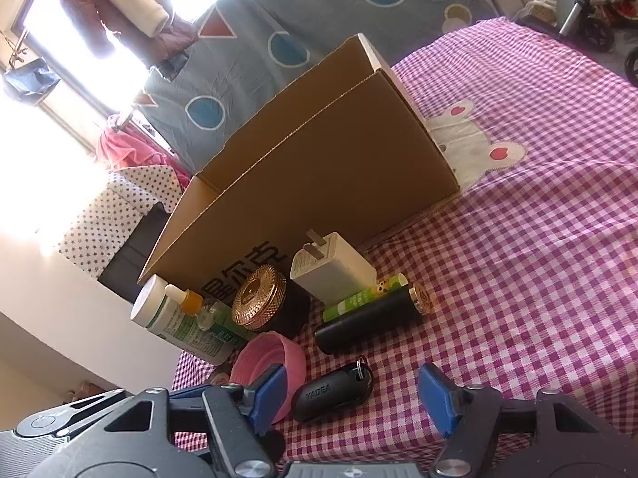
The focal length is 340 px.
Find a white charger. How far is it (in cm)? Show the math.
Position in the image: (329, 268)
Edge pixels: (303, 247), (358, 291)
Size in pixels = sqrt((358 - 303)^2 + (291 - 247)^2) = 70 px
True size ≈ 4.8 cm
Depth = focal length * true size / size in pixels = 340 * 4.8 / 70 = 23.3 cm
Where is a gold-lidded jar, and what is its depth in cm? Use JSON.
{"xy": [268, 303], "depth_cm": 24.7}
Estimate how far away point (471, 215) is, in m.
0.22
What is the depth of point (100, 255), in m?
0.93
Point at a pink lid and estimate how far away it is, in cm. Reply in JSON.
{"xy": [268, 349], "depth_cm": 26.5}
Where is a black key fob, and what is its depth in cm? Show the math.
Position in the image: (345, 388)
Edge pixels: (323, 375), (341, 412)
Size in pixels = sqrt((341 - 323)^2 + (412 - 375)^2) = 41 px
True size ≈ 2.5 cm
Depth = focal length * true size / size in pixels = 340 * 2.5 / 41 = 20.7 cm
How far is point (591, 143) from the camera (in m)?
0.18
